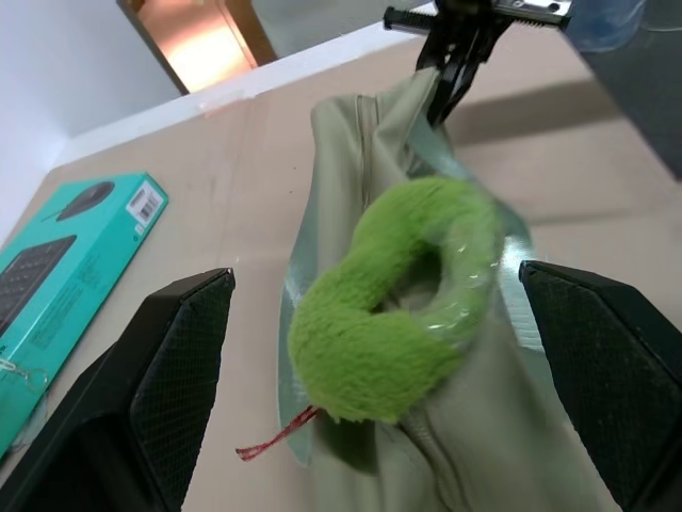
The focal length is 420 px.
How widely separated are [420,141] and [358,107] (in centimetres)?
3.7

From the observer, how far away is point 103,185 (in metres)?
0.482

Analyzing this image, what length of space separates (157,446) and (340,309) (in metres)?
0.056

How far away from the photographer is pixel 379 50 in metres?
0.559

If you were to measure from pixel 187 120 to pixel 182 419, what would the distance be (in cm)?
63.8

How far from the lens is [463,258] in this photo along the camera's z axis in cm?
10.8

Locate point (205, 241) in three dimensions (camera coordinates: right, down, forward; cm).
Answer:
(-14.1, -1.3, 43.0)

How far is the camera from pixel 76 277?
0.390 meters

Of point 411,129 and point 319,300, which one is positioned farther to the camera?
point 411,129

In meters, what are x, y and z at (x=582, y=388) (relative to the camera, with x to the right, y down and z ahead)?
(0.045, 0.025, 0.077)

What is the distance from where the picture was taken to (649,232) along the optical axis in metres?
0.273

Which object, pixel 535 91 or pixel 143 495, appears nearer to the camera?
pixel 143 495

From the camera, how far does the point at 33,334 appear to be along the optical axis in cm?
35.4

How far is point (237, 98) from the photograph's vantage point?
0.615 metres

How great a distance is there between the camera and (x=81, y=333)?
0.392 metres

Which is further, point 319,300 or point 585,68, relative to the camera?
point 585,68
